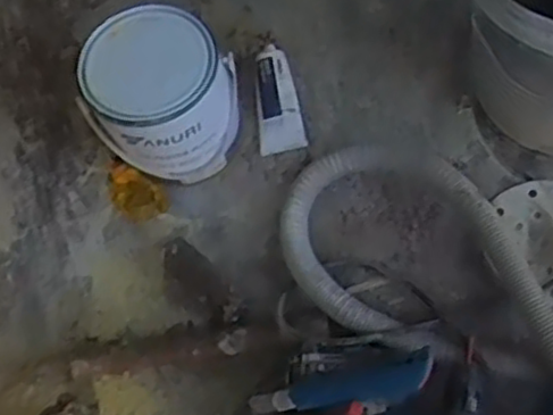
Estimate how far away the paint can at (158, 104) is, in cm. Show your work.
Opposite edges: (162, 4), (162, 179)
True span: about 20.1 cm
Span in pixels = 179 - 4 = 175 px
Focal length: about 800 px
Depth = focal length * true span / span in pixels = 800 * 20.1 / 175 = 91.9 cm
